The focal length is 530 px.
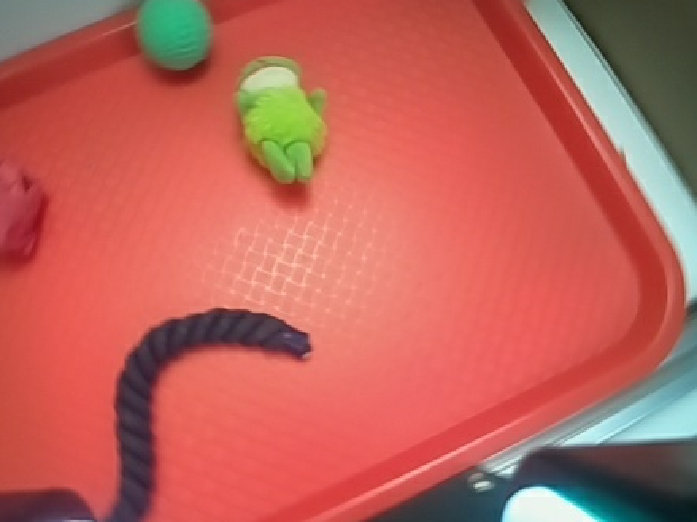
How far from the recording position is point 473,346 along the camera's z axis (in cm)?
26.9

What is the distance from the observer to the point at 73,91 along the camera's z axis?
0.944ft

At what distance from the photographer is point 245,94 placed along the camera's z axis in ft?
0.881

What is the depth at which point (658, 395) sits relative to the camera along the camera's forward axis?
270 millimetres

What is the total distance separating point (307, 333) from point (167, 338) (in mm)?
68

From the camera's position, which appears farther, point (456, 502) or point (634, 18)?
point (634, 18)

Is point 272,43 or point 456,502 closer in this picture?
point 456,502

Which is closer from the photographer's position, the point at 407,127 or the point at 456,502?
the point at 456,502

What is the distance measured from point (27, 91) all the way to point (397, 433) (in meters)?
0.274

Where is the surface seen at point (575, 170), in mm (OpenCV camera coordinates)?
(127, -51, 302)

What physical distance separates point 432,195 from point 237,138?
110 mm

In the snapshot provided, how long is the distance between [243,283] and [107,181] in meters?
0.093

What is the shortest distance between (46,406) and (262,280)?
0.125 meters

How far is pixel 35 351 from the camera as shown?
24.9 cm

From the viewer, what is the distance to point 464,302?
0.275m

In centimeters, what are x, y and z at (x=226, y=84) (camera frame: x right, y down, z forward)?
(-6.8, -9.8, 29.6)

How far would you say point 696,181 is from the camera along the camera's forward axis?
307 mm

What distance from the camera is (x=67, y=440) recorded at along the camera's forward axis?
0.239 meters

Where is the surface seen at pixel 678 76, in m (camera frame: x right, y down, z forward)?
(0.183, -0.103, 0.295)

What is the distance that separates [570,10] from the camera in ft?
1.108

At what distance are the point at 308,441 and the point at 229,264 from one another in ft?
0.324
